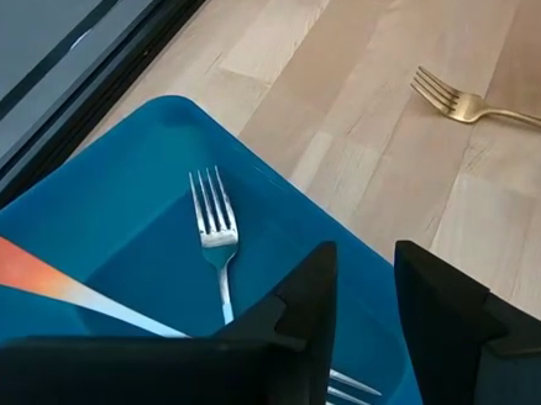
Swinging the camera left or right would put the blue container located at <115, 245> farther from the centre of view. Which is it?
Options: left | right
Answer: right
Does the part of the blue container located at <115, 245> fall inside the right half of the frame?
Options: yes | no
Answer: no
